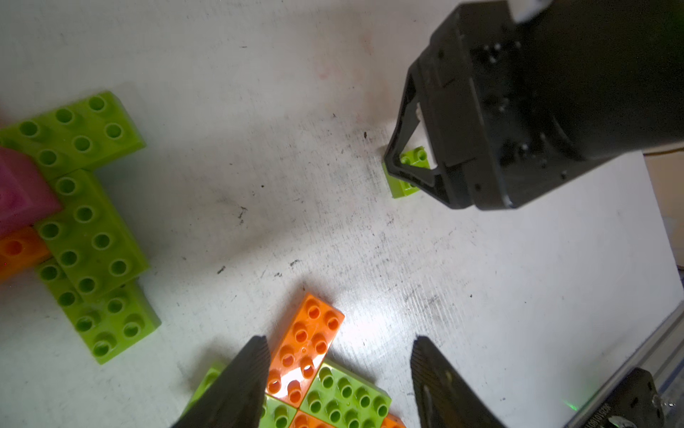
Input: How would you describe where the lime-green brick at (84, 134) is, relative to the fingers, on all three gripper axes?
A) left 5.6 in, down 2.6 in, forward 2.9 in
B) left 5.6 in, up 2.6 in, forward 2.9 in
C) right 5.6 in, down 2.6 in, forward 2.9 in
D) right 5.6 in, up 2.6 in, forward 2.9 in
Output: B) left 5.6 in, up 2.6 in, forward 2.9 in
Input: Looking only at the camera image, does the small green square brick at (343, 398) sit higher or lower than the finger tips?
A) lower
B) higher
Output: A) lower
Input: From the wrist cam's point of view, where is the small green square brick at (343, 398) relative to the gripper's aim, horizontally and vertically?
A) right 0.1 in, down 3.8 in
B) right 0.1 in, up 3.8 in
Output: A) right 0.1 in, down 3.8 in
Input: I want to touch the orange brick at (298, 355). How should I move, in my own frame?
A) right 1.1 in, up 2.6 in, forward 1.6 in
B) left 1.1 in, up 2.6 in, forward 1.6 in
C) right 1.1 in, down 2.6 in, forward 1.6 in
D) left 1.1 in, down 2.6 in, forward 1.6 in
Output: D) left 1.1 in, down 2.6 in, forward 1.6 in
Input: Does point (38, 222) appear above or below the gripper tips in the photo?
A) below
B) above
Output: B) above
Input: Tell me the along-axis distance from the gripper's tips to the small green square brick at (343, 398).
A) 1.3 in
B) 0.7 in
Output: A) 1.3 in
